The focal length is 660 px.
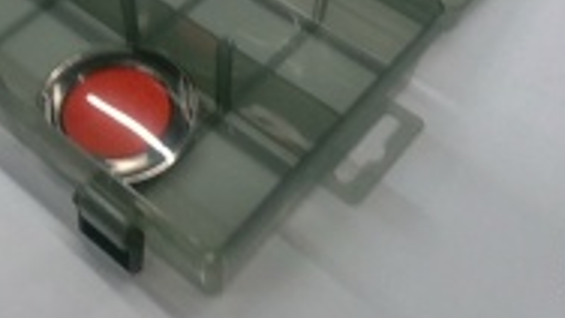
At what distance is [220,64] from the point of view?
0.236 metres

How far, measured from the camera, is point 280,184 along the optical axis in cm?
19.9

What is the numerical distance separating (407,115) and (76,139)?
129mm

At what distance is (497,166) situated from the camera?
0.847 ft

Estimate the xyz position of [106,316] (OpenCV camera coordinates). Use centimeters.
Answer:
(-5.8, 5.2, 21.0)

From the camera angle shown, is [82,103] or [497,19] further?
[497,19]

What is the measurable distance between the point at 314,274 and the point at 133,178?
71 mm

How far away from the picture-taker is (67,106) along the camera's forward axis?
0.240m

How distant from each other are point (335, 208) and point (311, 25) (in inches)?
3.46

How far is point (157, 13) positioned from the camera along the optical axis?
242 mm

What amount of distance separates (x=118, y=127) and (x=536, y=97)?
0.550ft

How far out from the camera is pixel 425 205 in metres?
0.246

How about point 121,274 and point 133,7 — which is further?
point 133,7

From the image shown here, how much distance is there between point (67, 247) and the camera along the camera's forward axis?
8.70 inches

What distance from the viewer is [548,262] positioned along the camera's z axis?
23.8 cm

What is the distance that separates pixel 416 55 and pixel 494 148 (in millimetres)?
54

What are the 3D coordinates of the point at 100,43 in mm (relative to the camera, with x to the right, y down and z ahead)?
(-77, -49, 269)

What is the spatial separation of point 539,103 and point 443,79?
3.8 cm

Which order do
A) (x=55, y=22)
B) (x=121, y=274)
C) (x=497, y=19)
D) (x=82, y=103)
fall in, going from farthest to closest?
(x=497, y=19)
(x=55, y=22)
(x=82, y=103)
(x=121, y=274)

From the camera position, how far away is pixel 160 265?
222 millimetres

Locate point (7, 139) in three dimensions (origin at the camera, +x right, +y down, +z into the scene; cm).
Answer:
(-10.7, -0.8, 24.2)

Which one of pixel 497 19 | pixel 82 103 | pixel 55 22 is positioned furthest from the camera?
pixel 497 19
